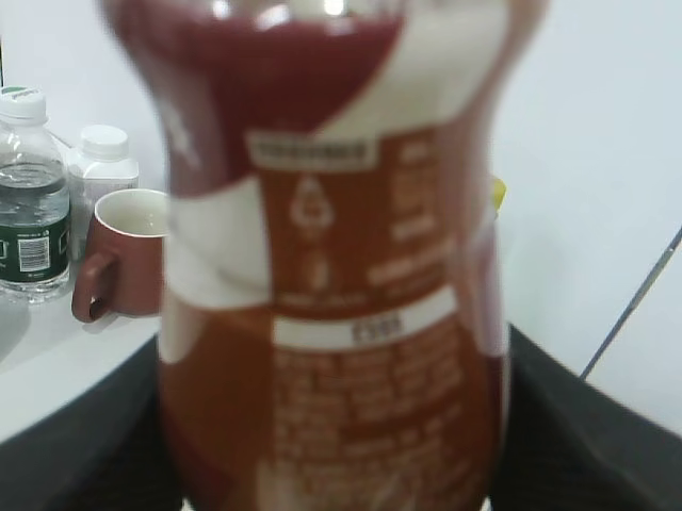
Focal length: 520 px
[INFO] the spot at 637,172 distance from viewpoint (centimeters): 45.6
